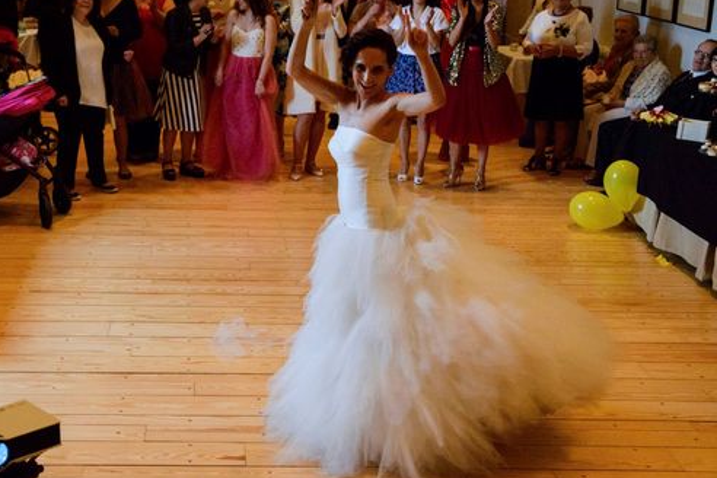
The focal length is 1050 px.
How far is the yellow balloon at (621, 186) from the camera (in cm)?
632.0
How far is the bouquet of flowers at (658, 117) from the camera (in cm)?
623.0
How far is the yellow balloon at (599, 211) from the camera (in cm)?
634.0
